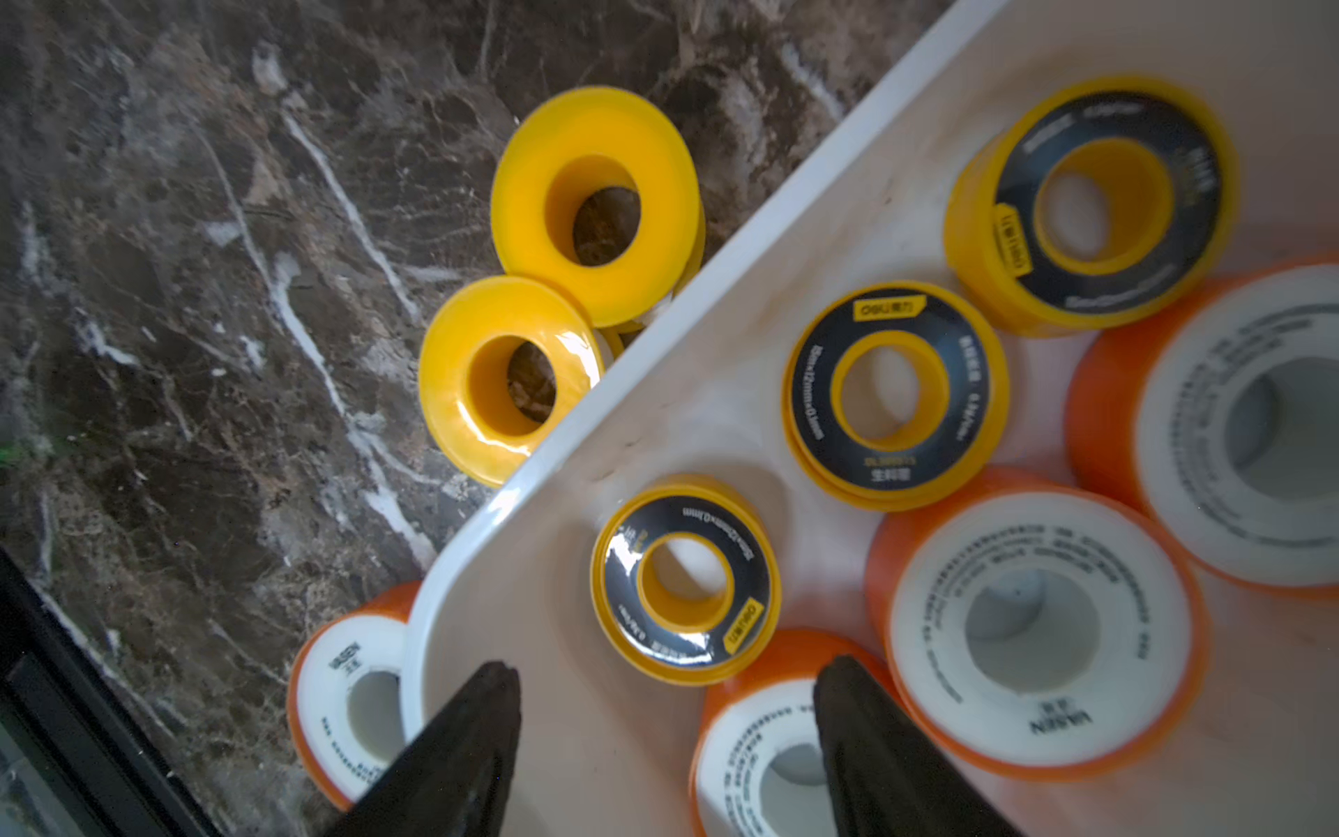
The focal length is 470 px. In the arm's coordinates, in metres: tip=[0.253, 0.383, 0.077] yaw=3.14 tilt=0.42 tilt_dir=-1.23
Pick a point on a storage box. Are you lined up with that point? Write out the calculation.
Storage box: pixel (710, 377)
Where the gripper would land: (696, 570)
Gap right in the picture ≈ 0.004 m
Gap up in the picture ≈ 0.058 m
Picture right, in the arm's axes = (cos(yaw), sin(yaw)) = (cos(3.14), sin(3.14)) = (-1.000, 0.002)
Picture up, in the arm's axes = (-sin(yaw), cos(yaw)) = (-0.002, -1.000)
Move = gap right × picture right + gap up × picture up = 0.004 × (-1.000, 0.002) + 0.058 × (-0.002, -1.000) = (-0.004, -0.058) m
Target = tip + move = (0.253, 0.383) + (-0.004, -0.058) = (0.249, 0.325) m
Distance to move = √((-0.004)² + (-0.058)²) = 0.058 m
Lined up (within 0.02 m)? 0.058 ≥ 0.02, so no
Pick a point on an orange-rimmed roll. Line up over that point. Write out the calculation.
Orange-rimmed roll: pixel (761, 724)
Where the gripper would land: (696, 570)
Gap right in the picture ≈ 0.020 m
Gap up in the picture ≈ -0.032 m
Picture right, in the arm's axes = (cos(yaw), sin(yaw)) = (cos(3.14), sin(3.14)) = (-1.000, 0.002)
Picture up, in the arm's axes = (-sin(yaw), cos(yaw)) = (-0.002, -1.000)
Move = gap right × picture right + gap up × picture up = 0.020 × (-1.000, 0.002) + (-0.032) × (-0.002, -1.000) = (-0.020, 0.032) m
Target = tip + move = (0.253, 0.383) + (-0.020, 0.032) = (0.233, 0.415) m
Distance to move = √((-0.020)² + 0.032²) = 0.038 m
Lined up already (within 0.02 m)? 0.038 ≥ 0.02, so no
